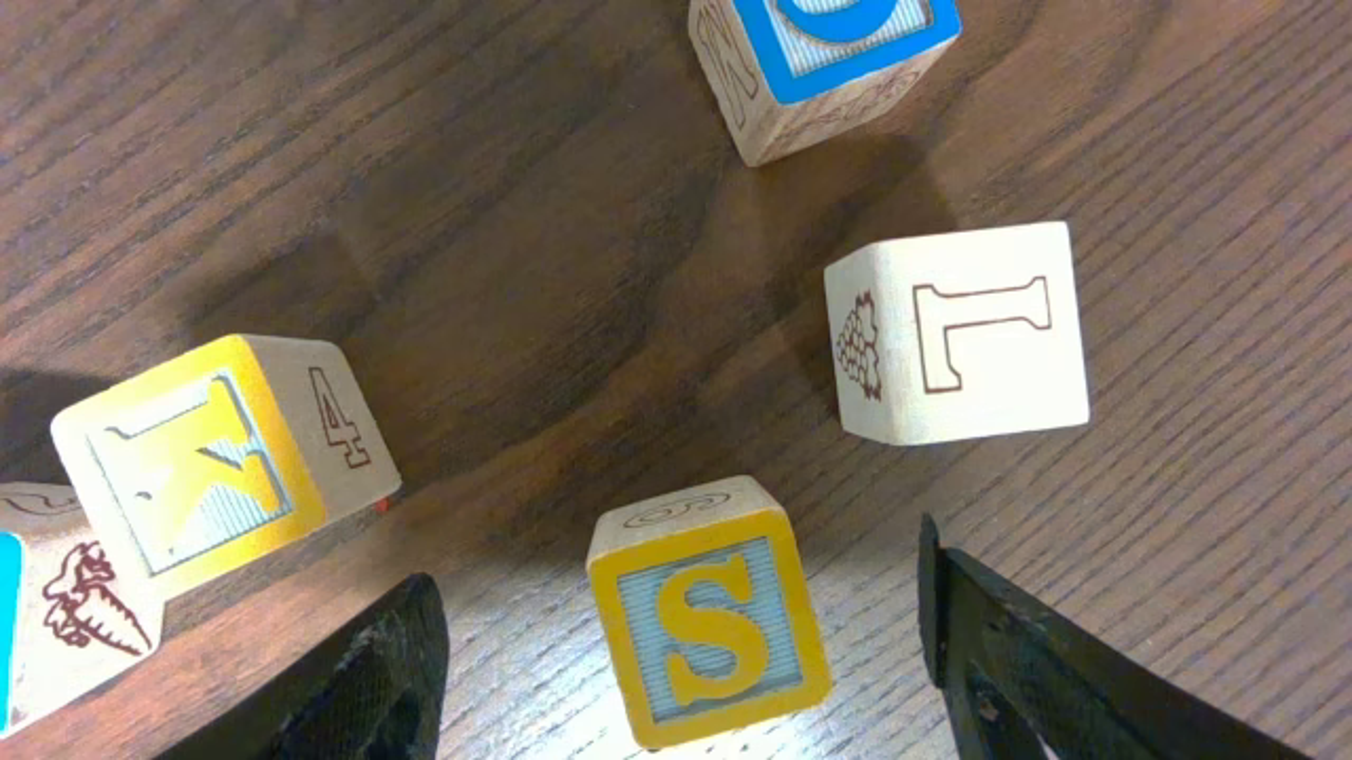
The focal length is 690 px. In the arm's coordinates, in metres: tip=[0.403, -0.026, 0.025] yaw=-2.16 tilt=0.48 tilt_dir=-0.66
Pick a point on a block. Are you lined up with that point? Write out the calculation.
Block: at (691, 558)
Where the gripper would land: (667, 622)
Offset right in the image ≈ 0.002 m
Offset up in the image ≈ 0.009 m
Image right, in the arm's axes = (cos(yaw), sin(yaw)) = (cos(-2.16), sin(-2.16)) = (-0.556, -0.831)
Image up, in the arm's axes = (-sin(yaw), cos(yaw)) = (0.831, -0.556)
Move = offset right * image right + offset up * image up = 0.002 * (-0.556, -0.831) + 0.009 * (0.831, -0.556) = (0.006, -0.007) m
New position = tip + move = (0.403, -0.026) + (0.006, -0.007) = (0.409, -0.033) m
Distance to move = sqrt(0.006^2 + (-0.007)^2) = 0.009 m
Lined up (within 0.02 m)? 0.009 < 0.02, so yes
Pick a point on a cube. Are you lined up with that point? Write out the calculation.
Cube: at (222, 452)
Where the gripper would land: (667, 622)
Offset right in the image ≈ -0.063 m
Offset up in the image ≈ 0.024 m
Image right, in the arm's axes = (cos(yaw), sin(yaw)) = (cos(-2.16), sin(-2.16)) = (-0.556, -0.831)
Image up, in the arm's axes = (-sin(yaw), cos(yaw)) = (0.831, -0.556)
Move = offset right * image right + offset up * image up = -0.063 * (-0.556, -0.831) + 0.024 * (0.831, -0.556) = (0.055, 0.039) m
New position = tip + move = (0.403, -0.026) + (0.055, 0.039) = (0.458, 0.013) m
Distance to move = sqrt(0.055^2 + 0.039^2) = 0.067 m
Lined up (within 0.02 m)? 0.067 >= 0.02, so no
